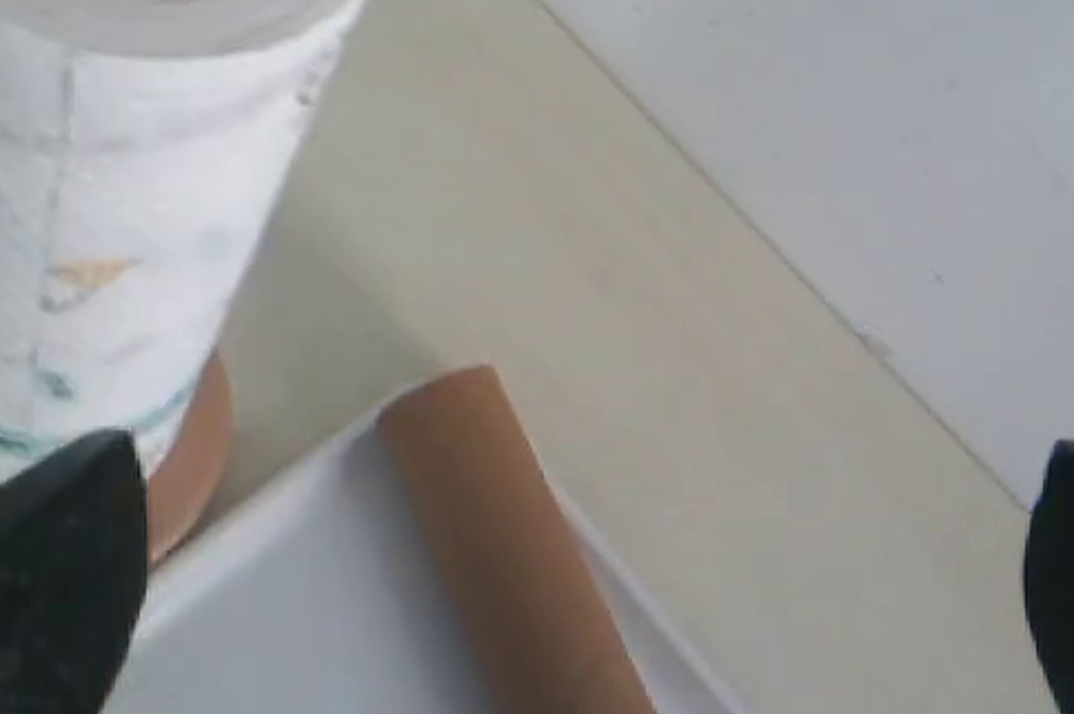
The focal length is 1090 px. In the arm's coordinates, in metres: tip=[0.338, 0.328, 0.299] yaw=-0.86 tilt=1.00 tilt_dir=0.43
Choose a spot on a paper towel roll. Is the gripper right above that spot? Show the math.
Paper towel roll: at (100, 134)
Spot straight below the gripper: below the image
Gap right in the image ≈ -0.066 m
Gap up in the image ≈ 0.081 m
Image right, in the arm's axes = (cos(yaw), sin(yaw)) = (cos(-0.86), sin(-0.86)) = (0.652, -0.758)
Image up, in the arm's axes = (-sin(yaw), cos(yaw)) = (0.758, 0.652)
Move = gap right × image right + gap up × image up = -0.066 × (0.652, -0.758) + 0.081 × (0.758, 0.652) = (0.018, 0.103) m
Target = tip + move = (0.338, 0.328) + (0.018, 0.103) = (0.356, 0.431) m
Distance to move = √(0.018² + 0.103²) = 0.105 m
Lined up (within 0.02 m)? 0.105 ≥ 0.02, so no
